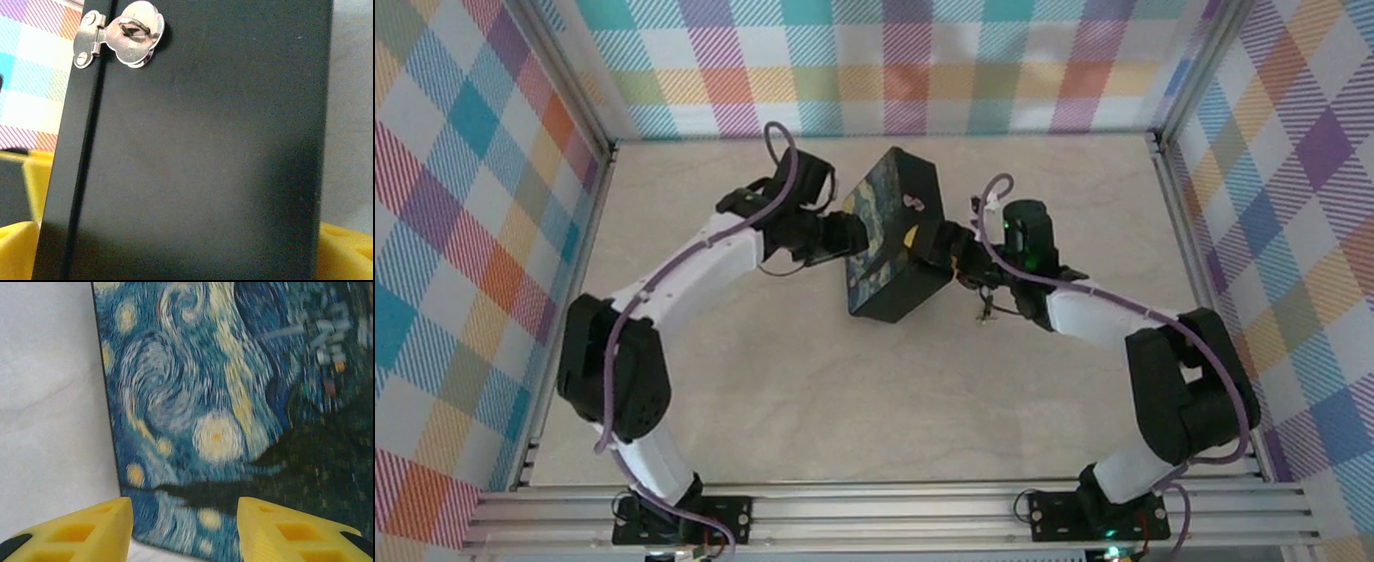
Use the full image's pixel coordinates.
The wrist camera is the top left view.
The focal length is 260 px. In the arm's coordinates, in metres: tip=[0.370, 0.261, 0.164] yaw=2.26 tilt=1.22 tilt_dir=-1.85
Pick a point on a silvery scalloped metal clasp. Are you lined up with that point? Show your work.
Silvery scalloped metal clasp: pixel (126, 33)
Going straight down, the gripper lands at: (165, 234)
Error right in the picture ≈ 0.023 m (measured in the arm's xy plane; from this camera angle, the point appears left of the landing spot)
Error up in the picture ≈ 0.061 m
Picture right, in the arm's axes = (cos(yaw), sin(yaw)) = (cos(2.26), sin(2.26)) = (-0.636, 0.772)
Picture up, in the arm's axes = (-sin(yaw), cos(yaw)) = (-0.772, -0.636)
Move = error right × picture right + error up × picture up = 0.023 × (-0.636, 0.772) + 0.061 × (-0.772, -0.636) = (-0.062, -0.021) m
Goal = tip + move = (0.370, 0.261) + (-0.062, -0.021) = (0.308, 0.240) m
Distance to move = √((-0.062)² + (-0.021)²) = 0.065 m
Lined up (within 0.02 m)? 0.065 ≥ 0.02, so no
